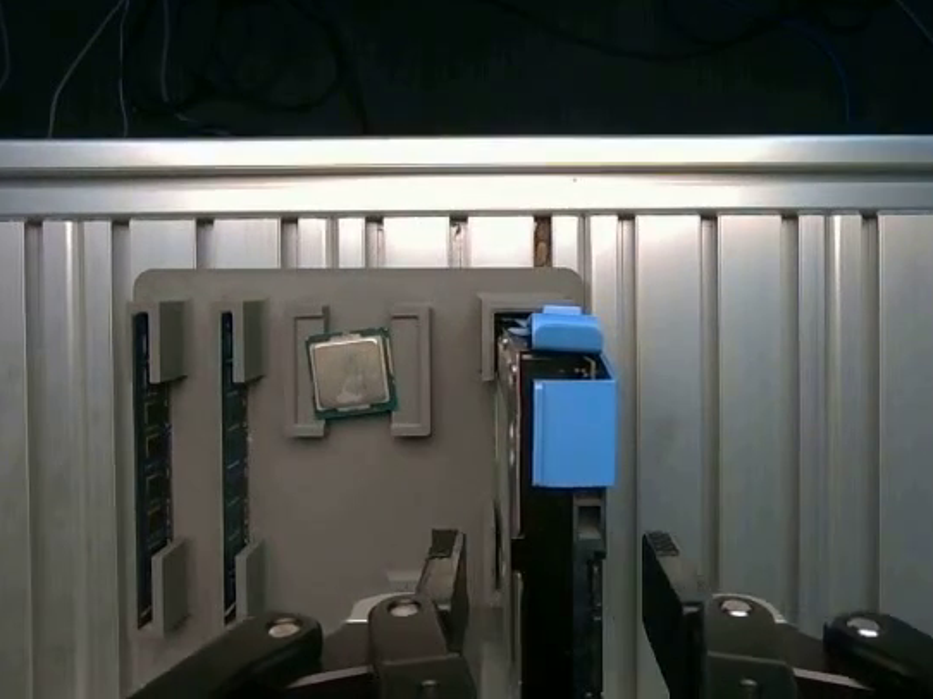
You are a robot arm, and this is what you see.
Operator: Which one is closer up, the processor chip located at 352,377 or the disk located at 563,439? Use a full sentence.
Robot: Measured from the camera, the closer of the processor chip located at 352,377 and the disk located at 563,439 is the disk.
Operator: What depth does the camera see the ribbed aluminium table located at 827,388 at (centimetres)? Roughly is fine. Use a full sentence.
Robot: Measured from the camera, the ribbed aluminium table located at 827,388 is 33 centimetres away.
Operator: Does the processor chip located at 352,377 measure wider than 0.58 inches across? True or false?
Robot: True
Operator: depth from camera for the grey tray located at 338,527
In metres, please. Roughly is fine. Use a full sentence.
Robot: The range from the camera to the grey tray located at 338,527 is 0.32 metres.
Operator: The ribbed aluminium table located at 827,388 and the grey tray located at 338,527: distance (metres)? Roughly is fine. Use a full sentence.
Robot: The real-world distance between the ribbed aluminium table located at 827,388 and the grey tray located at 338,527 is approximately 0.24 metres.
